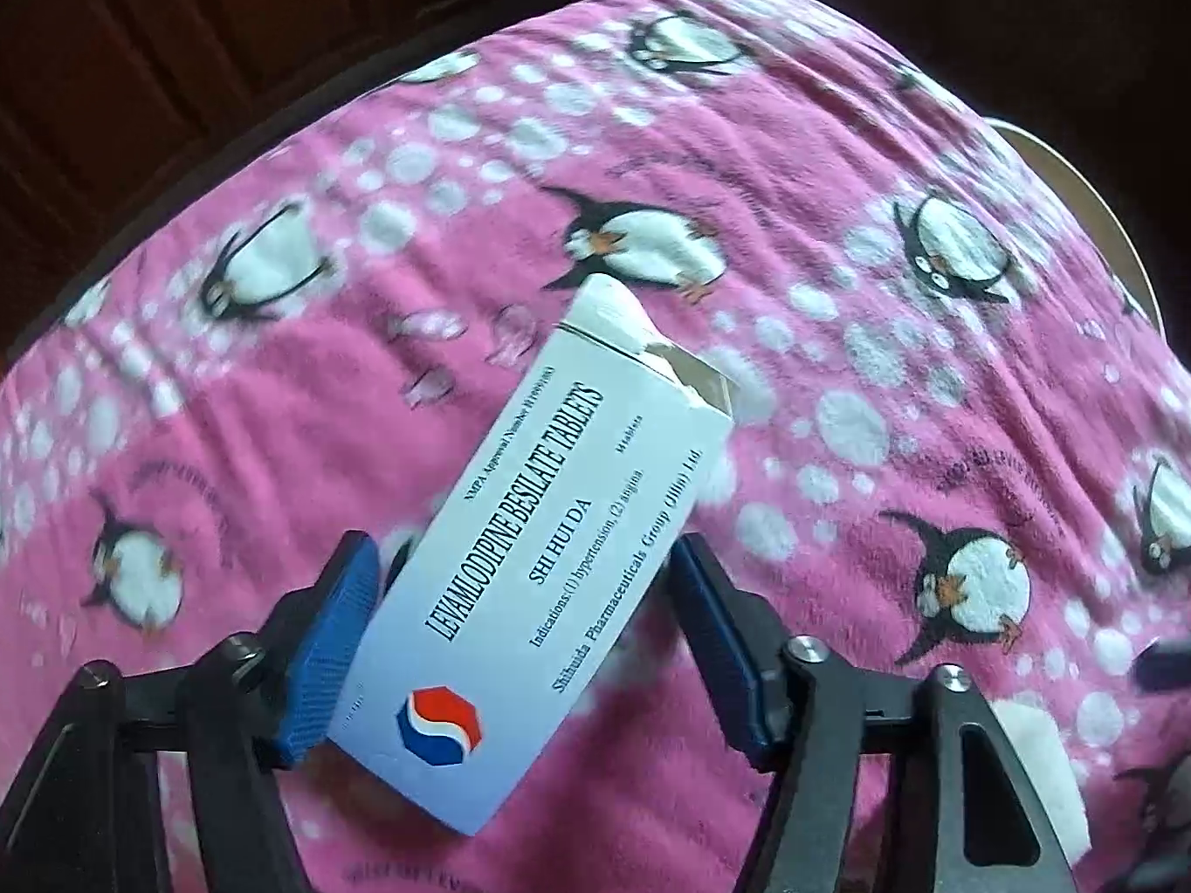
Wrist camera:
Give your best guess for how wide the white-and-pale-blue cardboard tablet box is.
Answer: 0.045 m
